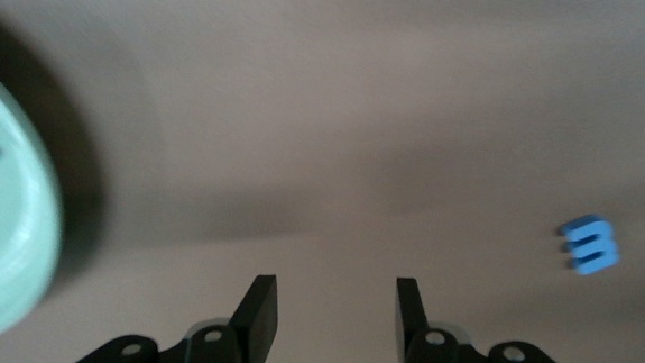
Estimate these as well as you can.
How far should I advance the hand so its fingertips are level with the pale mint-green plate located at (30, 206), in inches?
2.3 inches.

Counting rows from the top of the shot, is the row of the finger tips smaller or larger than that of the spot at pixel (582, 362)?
Smaller.

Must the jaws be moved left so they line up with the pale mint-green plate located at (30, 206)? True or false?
True.

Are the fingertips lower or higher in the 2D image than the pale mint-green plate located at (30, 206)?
Lower.

